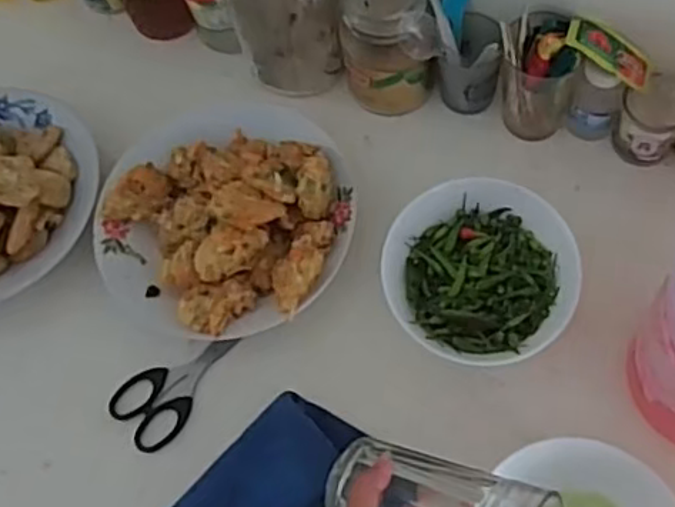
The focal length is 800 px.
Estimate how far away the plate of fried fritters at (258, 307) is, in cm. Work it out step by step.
Endpoints: (94, 222), (355, 222)
Actual span ~ 20.7 cm
Span in pixels = 355 - 94 = 261 px
Depth = focal length * actual span / span in pixels = 800 * 20.7 / 261 = 63.4 cm
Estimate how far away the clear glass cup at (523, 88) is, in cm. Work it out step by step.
Endpoints: (536, 10), (536, 141)
Actual span ~ 10.7 cm
Span in pixels = 141 - 10 = 131 px
Depth = focal length * actual span / span in pixels = 800 * 10.7 / 131 = 65.3 cm
